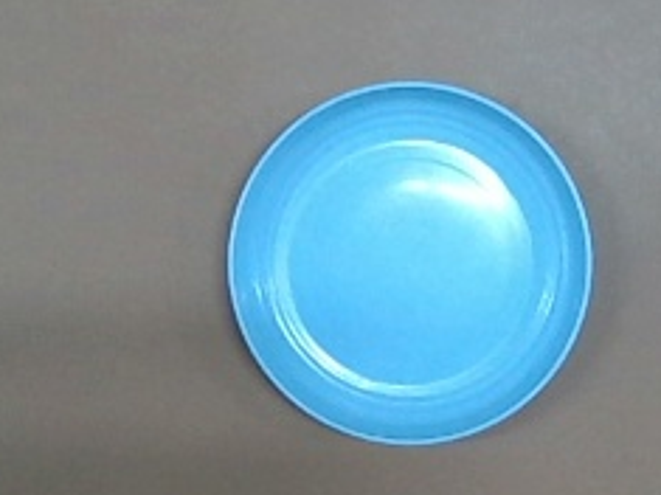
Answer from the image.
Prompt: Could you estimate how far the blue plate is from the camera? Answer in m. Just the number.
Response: 0.612

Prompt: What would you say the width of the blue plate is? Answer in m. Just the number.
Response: 0.199

